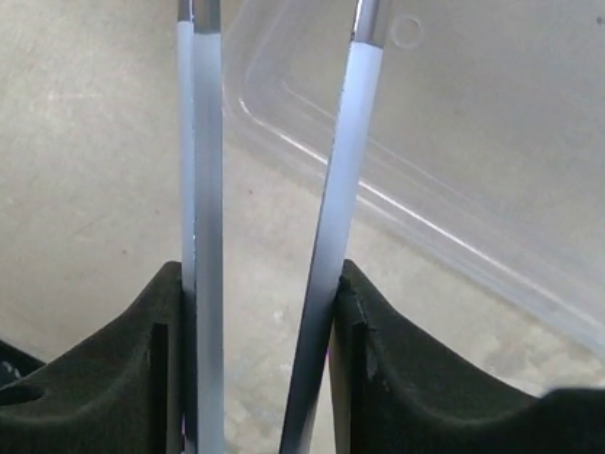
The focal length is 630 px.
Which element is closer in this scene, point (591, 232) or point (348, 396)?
point (348, 396)

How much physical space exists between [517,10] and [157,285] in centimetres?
15.6

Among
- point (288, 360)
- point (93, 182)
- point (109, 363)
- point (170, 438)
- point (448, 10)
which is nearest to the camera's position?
point (109, 363)

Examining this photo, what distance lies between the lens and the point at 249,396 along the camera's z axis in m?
0.27

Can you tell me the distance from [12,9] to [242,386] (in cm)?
17.3

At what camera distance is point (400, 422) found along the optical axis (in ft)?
0.23

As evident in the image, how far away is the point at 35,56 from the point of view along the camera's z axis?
219 millimetres

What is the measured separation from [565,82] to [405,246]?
0.08 m

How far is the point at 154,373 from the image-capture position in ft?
0.30

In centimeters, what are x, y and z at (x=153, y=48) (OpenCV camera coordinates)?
(-5.3, -6.3, 21.7)

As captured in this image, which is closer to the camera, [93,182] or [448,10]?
[448,10]

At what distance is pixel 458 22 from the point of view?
0.21 meters

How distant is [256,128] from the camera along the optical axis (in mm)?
227

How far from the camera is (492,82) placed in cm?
21.8

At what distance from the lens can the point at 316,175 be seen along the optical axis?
9.16 inches

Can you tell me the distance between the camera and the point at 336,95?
0.727 feet

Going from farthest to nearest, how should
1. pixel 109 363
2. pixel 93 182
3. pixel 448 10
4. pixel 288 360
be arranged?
pixel 288 360
pixel 93 182
pixel 448 10
pixel 109 363

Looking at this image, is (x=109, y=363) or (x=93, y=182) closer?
(x=109, y=363)

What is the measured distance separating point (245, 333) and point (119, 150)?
89 mm

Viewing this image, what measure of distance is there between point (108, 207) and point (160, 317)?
14.7cm

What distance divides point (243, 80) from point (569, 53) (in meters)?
0.11

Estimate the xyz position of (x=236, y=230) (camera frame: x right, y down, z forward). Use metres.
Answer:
(-0.026, 0.001, 0.242)

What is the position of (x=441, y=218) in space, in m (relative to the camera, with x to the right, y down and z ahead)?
(0.051, -0.003, 0.237)
